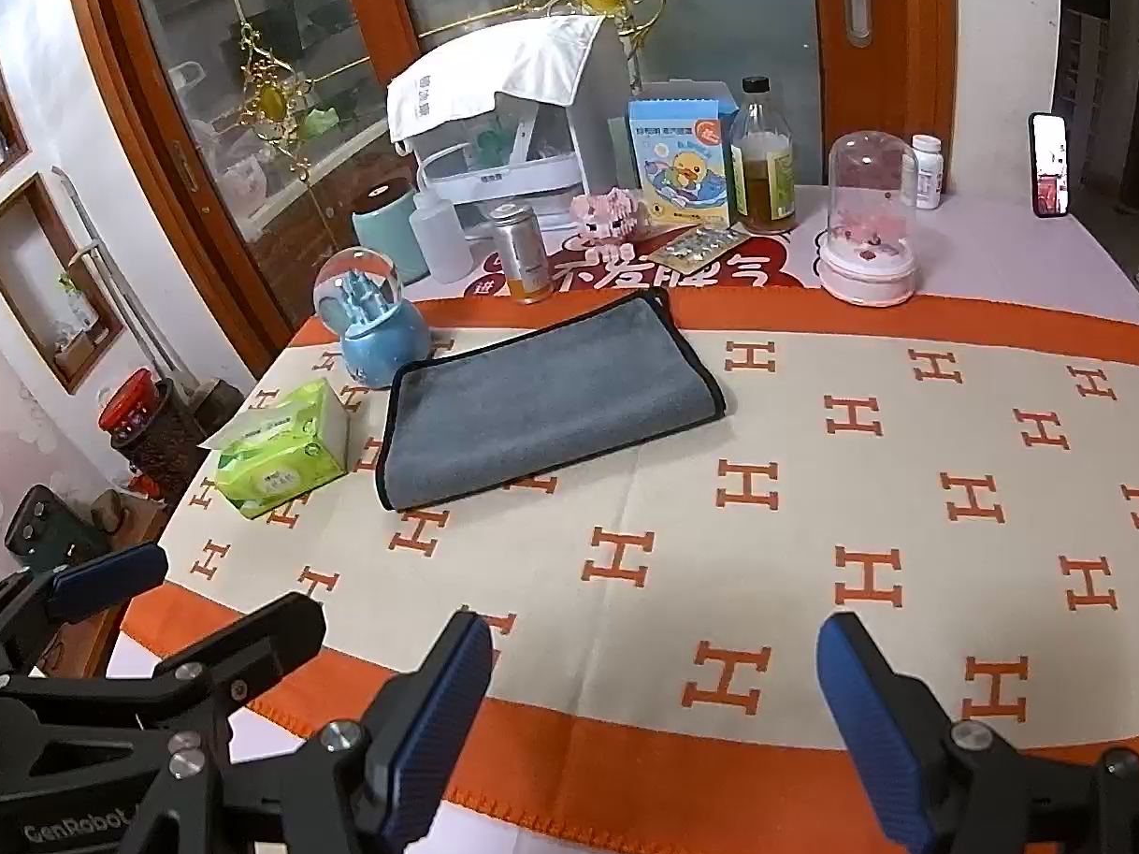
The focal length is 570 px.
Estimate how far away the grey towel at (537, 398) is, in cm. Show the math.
Physical size ~ 29.5 cm
Edge pixels: (382, 446), (693, 351)
Size in pixels = sqrt((693 - 382)**2 + (446 - 351)**2) = 325 px
Distance = focal length * physical size / size in pixels = 570 * 29.5 / 325 = 51.7 cm
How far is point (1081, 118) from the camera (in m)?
2.005
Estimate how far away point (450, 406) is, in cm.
51.6
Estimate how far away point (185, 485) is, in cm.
124.4
